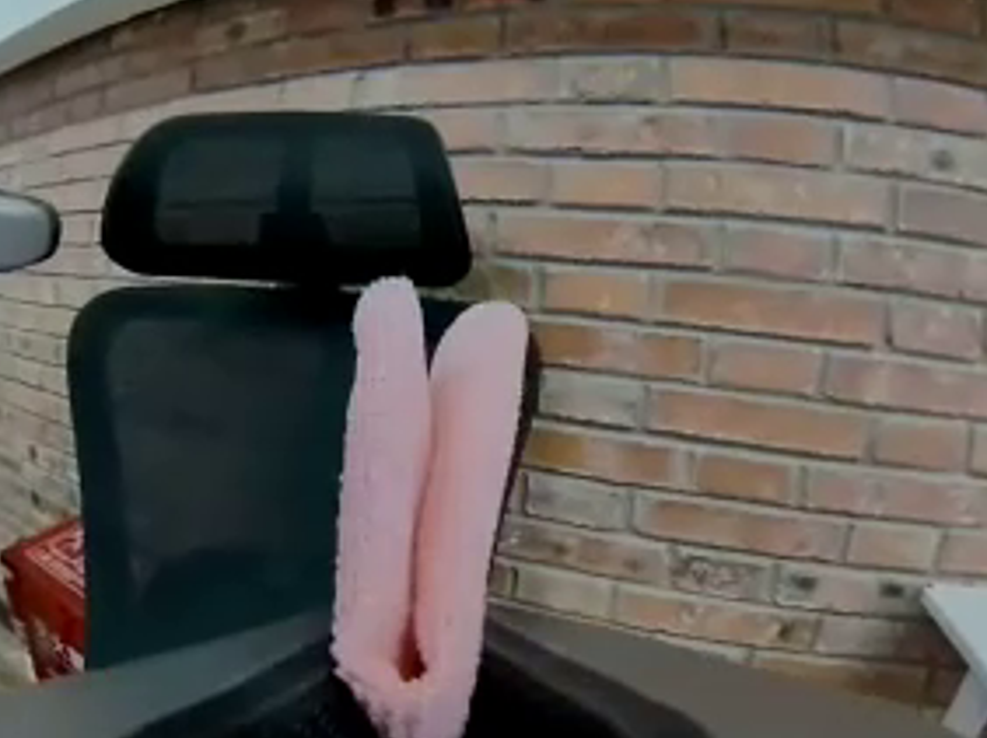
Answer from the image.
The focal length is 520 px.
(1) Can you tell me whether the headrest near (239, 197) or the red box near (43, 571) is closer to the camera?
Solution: The headrest.
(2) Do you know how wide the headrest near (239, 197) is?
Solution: 18.1 centimeters.
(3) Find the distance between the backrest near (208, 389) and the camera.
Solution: 57.2 centimeters.
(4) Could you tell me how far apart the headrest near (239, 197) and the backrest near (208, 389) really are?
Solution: 22.1 centimeters.
